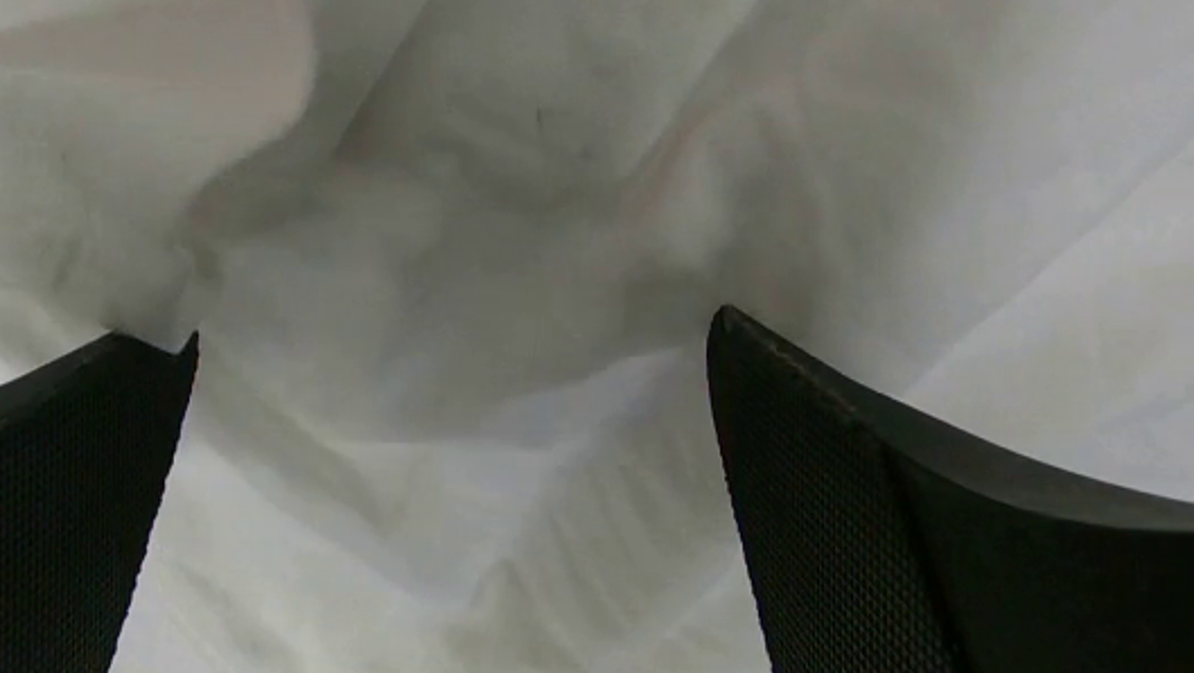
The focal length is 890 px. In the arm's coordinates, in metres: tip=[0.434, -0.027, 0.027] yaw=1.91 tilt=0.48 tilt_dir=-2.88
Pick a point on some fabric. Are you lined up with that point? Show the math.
Fabric: at (459, 30)
Spot straight below the gripper: (444, 315)
Gap right in the picture ≈ 0.003 m
Gap up in the picture ≈ 0.048 m
Picture right, in the arm's axes = (cos(yaw), sin(yaw)) = (cos(1.91), sin(1.91)) = (-0.333, 0.943)
Picture up, in the arm's axes = (-sin(yaw), cos(yaw)) = (-0.943, -0.333)
Move = gap right · picture right + gap up · picture up = 0.003 · (-0.333, 0.943) + 0.048 · (-0.943, -0.333) = (-0.046, -0.013) m
New position = tip + move = (0.434, -0.027) + (-0.046, -0.013) = (0.388, -0.040) m
Distance to move = √((-0.046)² + (-0.013)²) = 0.048 m
Lined up (within 0.02 m)? 0.048 ≥ 0.02, so no
